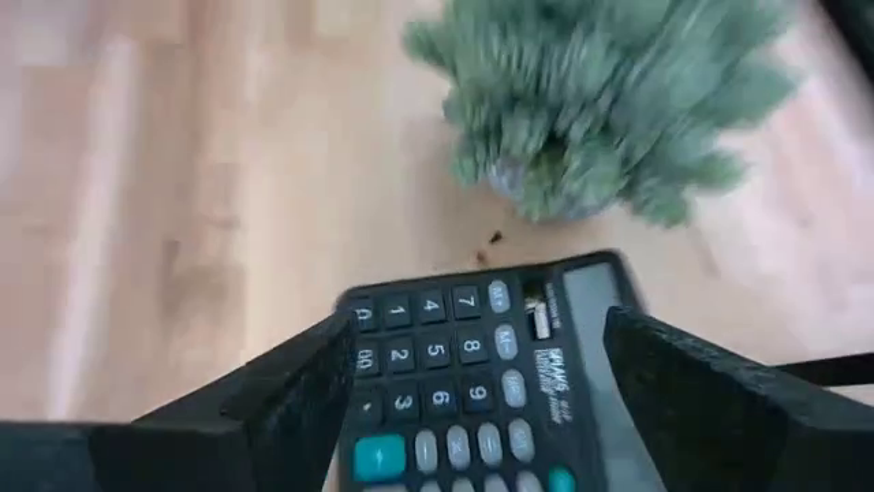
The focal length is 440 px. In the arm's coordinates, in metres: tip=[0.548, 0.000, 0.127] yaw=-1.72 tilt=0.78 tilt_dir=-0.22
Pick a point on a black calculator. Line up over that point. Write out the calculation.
Black calculator: at (470, 376)
Spot straight below the gripper: (445, 380)
Error right in the picture ≈ 0.012 m
Error up in the picture ≈ 0.002 m
Picture right, in the arm's axes = (cos(yaw), sin(yaw)) = (cos(-1.72), sin(-1.72)) = (-0.149, -0.989)
Picture up, in the arm's axes = (-sin(yaw), cos(yaw)) = (0.989, -0.149)
Move = error right · picture right + error up · picture up = 0.012 · (-0.149, -0.989) + 0.002 · (0.989, -0.149) = (0.000, -0.012) m
New position = tip + move = (0.548, 0.000) + (0.000, -0.012) = (0.548, -0.012) m
Distance to move = √(0.000² + (-0.012)²) = 0.012 m
Lined up to begin with (within 0.02 m)? 0.012 < 0.02, so yes
